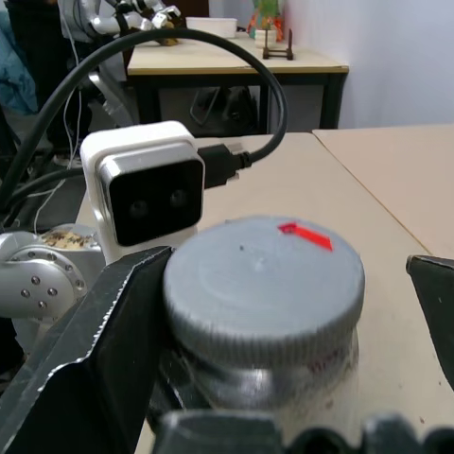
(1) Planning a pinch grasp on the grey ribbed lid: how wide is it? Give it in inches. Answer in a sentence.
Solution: I'd put it at 1.8 in.
